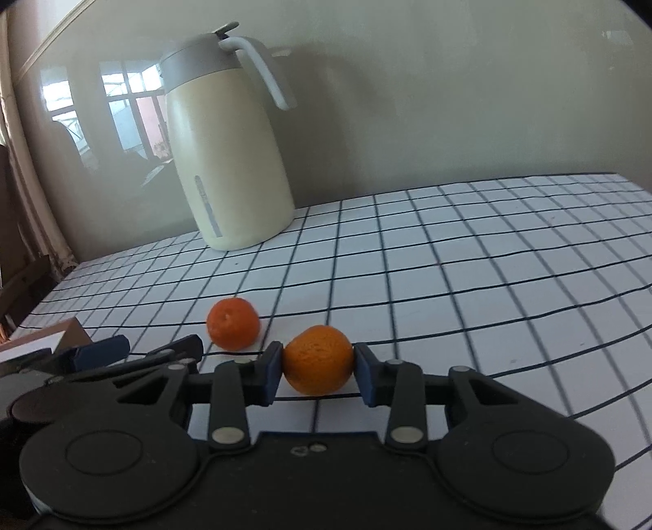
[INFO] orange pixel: (318, 360)
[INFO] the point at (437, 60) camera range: 324 mm
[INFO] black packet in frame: No
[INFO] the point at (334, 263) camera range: 288 mm
